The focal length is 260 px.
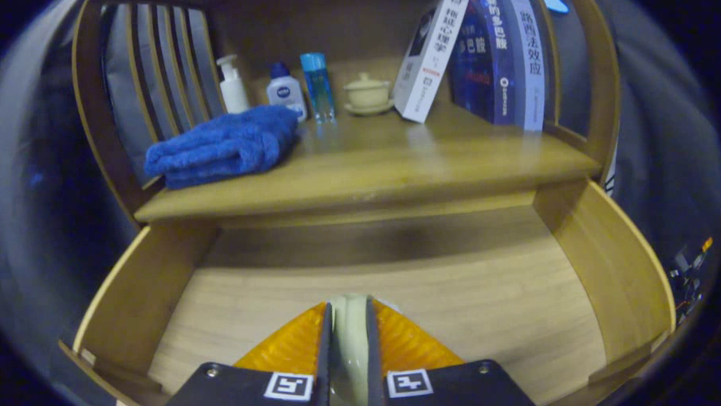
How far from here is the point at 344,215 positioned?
0.353m

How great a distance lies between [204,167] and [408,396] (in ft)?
0.952

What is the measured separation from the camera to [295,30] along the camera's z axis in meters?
0.390

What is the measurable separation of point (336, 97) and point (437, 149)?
0.301m

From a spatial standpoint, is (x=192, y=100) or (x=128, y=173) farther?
(x=192, y=100)

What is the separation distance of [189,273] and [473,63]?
1.777ft

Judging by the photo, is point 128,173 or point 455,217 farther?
point 455,217

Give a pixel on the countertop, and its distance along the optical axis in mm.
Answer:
(376, 171), 230 mm

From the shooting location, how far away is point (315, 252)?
1.049 feet

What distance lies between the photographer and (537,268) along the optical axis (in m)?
0.240

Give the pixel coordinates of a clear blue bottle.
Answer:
(319,86)

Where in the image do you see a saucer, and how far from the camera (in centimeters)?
(368,112), 39.8 centimeters

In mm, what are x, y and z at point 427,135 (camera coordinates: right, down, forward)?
(81, -94, 302)

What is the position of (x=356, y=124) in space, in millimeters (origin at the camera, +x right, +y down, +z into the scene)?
(-5, -138, 382)

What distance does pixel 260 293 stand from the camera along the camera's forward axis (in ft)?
0.889

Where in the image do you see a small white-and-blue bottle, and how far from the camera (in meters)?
(285,91), 0.405 meters

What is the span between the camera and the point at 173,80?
28.7 cm

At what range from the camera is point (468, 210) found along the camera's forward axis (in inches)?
13.27

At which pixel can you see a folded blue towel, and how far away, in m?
(223,144), 0.236 m

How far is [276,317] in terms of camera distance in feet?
0.790

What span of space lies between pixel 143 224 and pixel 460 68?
54.1 cm

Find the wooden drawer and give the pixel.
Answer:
(600, 261)

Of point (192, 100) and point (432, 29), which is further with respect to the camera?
point (192, 100)
